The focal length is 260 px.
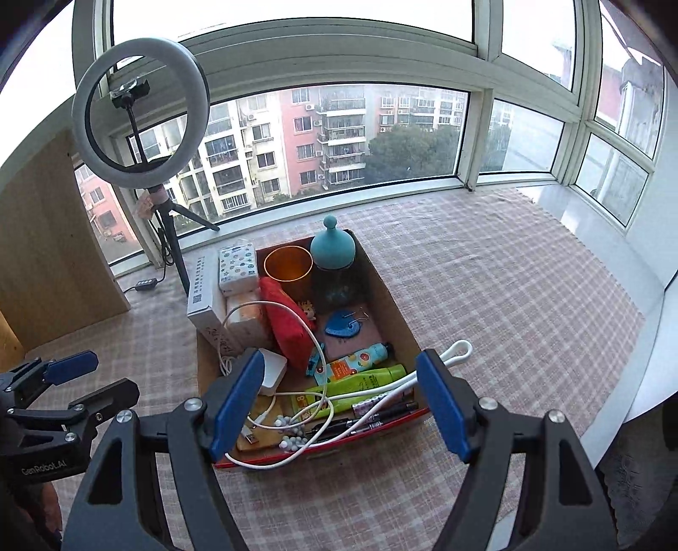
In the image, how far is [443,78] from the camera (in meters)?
0.435

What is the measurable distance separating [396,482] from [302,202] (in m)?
0.601

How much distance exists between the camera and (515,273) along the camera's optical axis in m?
0.465

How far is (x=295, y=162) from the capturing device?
545 mm

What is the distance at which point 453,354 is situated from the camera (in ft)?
0.807

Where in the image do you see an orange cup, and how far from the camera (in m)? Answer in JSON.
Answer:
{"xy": [287, 266], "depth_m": 0.411}

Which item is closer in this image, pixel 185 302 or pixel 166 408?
pixel 166 408

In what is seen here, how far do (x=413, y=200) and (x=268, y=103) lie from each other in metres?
0.436

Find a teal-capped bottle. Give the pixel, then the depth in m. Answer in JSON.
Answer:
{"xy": [332, 249], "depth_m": 0.353}

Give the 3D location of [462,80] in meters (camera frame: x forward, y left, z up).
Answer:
(0.439, -0.298, 0.493)

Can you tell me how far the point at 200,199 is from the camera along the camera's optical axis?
1.694 feet

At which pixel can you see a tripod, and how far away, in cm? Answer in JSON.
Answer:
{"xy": [169, 224], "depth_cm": 39.2}

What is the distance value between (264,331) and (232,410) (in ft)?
0.885

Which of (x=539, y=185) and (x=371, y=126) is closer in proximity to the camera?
(x=371, y=126)

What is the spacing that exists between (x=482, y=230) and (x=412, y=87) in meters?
0.394

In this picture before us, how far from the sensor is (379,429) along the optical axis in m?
0.214

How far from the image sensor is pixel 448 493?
22.2 centimetres

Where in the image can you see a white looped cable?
[457,351]

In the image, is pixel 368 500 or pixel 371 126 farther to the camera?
pixel 371 126

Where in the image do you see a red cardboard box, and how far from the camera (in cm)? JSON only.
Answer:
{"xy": [393, 313], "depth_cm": 32.5}

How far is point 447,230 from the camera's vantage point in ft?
1.845

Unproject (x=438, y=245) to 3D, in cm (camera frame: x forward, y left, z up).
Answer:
(52.7, -21.0, 8.0)
